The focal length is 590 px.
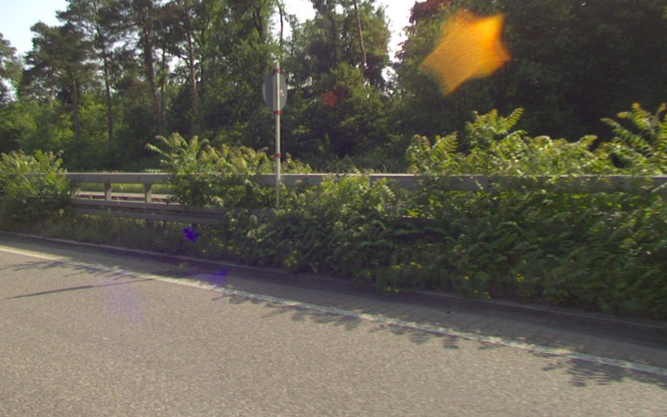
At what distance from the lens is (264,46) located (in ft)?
138

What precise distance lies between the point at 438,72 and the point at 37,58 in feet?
137

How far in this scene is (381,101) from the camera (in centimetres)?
4291

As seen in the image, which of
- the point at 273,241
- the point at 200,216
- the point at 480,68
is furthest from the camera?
the point at 480,68

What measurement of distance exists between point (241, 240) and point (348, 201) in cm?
189

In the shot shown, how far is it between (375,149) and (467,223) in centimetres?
3417

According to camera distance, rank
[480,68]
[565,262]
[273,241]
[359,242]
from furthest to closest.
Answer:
1. [480,68]
2. [273,241]
3. [359,242]
4. [565,262]

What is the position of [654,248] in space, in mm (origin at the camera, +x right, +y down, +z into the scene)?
(2895, 339, 5914)

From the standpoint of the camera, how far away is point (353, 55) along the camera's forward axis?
231 feet

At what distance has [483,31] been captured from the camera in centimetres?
3871

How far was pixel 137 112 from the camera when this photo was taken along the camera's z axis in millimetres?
54428

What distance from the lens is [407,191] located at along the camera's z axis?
757cm

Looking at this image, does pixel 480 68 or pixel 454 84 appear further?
pixel 480 68

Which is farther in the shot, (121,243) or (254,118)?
(254,118)

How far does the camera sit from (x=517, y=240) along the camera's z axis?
6502 mm

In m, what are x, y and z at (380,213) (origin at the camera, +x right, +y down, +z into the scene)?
(0.58, 0.05, 7.75)

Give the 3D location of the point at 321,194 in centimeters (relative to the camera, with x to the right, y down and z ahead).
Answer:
(-19, -18, 821)

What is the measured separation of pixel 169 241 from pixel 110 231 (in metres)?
1.98

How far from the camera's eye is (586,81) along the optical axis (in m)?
36.6

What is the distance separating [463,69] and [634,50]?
9.22 m

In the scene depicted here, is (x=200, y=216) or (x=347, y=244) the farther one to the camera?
(x=200, y=216)

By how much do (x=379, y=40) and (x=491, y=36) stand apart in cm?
3233

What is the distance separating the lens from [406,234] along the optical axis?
23.6ft
